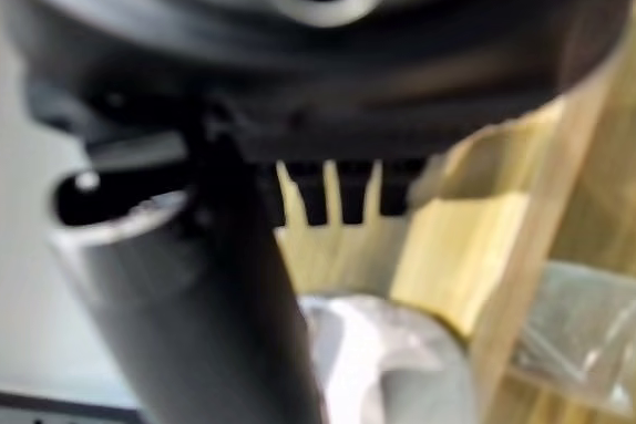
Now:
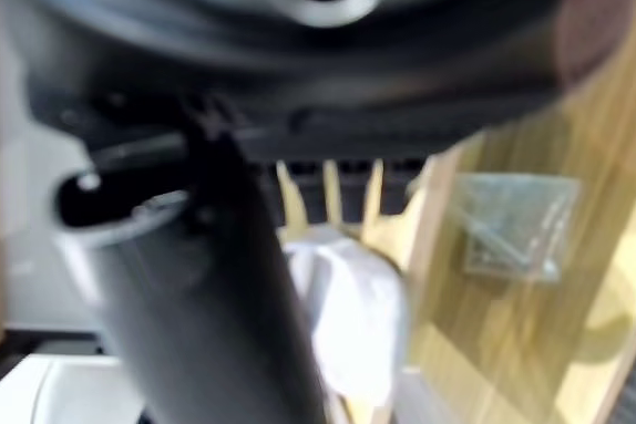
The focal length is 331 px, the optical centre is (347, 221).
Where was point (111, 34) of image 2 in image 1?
on the gripper
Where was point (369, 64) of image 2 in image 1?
on the gripper
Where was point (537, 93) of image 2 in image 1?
on the gripper
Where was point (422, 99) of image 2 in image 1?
on the gripper
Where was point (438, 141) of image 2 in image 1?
on the gripper
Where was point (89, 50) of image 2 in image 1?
on the gripper
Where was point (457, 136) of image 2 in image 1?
on the gripper
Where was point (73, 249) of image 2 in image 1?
on the gripper
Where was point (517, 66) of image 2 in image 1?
on the gripper
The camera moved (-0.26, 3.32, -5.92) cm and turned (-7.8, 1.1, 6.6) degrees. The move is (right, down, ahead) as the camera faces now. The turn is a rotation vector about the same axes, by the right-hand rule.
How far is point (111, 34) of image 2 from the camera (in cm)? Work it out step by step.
Same point in image 1: it moves with the camera, so can't triangulate
Depth ≈ 4.5 cm
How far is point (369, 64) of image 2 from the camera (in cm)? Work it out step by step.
Same point in image 1: it moves with the camera, so can't triangulate
Depth ≈ 5.0 cm
